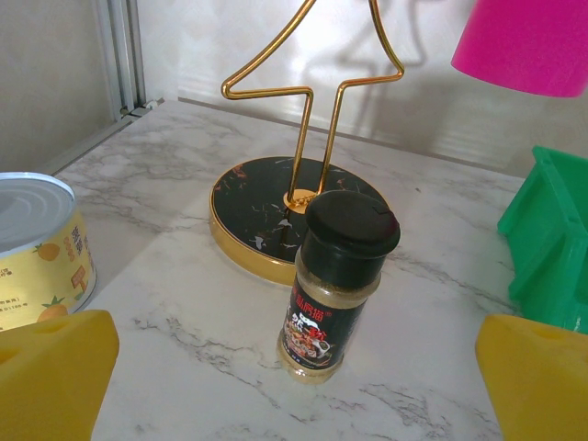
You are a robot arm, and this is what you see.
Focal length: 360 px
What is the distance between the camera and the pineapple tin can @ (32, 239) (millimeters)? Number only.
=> 172
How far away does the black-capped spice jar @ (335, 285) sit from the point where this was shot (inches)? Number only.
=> 6.1
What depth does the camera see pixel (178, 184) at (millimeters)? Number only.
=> 332
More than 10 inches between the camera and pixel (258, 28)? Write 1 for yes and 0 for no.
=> 1
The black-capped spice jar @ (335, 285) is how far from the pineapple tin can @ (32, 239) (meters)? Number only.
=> 0.147
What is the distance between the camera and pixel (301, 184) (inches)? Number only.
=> 12.8
